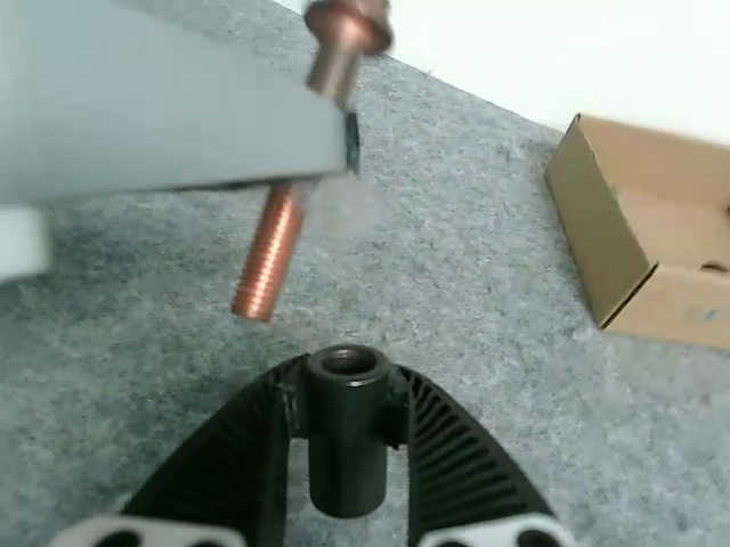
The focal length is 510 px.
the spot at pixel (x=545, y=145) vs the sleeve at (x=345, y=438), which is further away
I think the spot at pixel (x=545, y=145).
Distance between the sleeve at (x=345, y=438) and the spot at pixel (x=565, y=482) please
It comes to 14.2 cm.
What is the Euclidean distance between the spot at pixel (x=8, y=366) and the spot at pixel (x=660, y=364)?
Best guess: 30.5 cm.
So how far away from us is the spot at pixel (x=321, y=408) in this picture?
I'd say 11.3 cm.
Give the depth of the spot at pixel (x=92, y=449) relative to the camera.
The camera is 18.3 cm from the spot at pixel (x=92, y=449).
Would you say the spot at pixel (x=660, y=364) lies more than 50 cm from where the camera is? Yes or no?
No.
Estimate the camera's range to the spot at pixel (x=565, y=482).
I'd estimate 21.6 cm.
